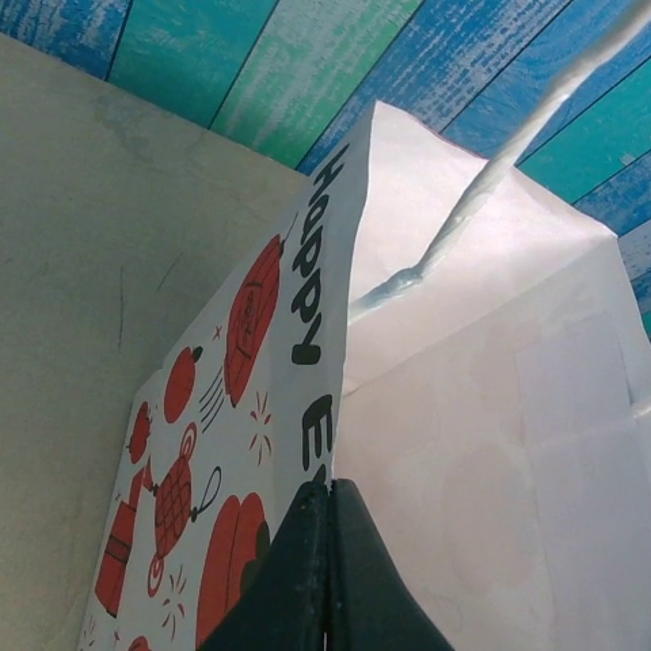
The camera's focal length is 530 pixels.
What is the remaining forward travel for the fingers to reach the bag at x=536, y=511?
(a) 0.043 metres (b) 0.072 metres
b
